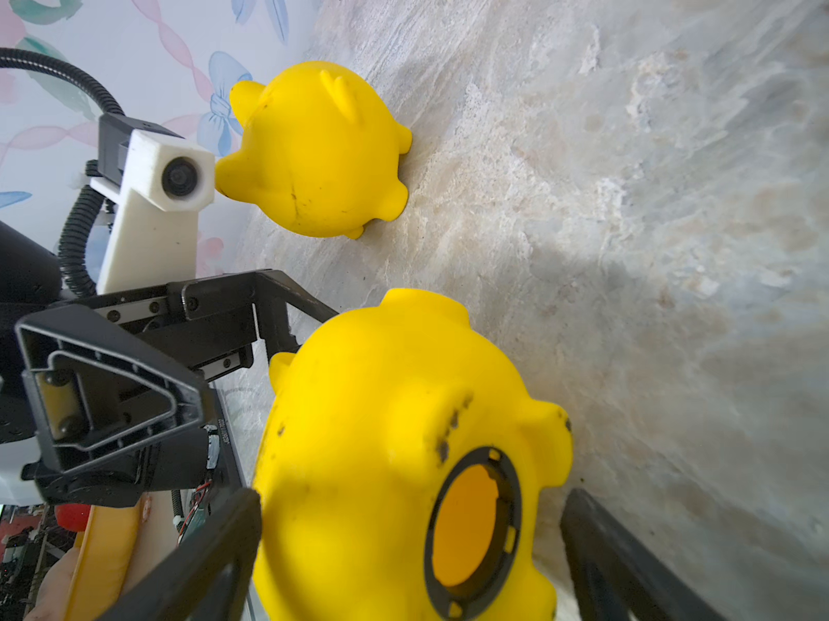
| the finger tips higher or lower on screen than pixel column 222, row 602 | Higher |
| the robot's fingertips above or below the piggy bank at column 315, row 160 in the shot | Below |
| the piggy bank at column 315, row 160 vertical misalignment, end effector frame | 3 in up |
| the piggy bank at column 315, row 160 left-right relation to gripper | Left |
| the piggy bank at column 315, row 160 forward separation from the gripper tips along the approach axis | 7 in |
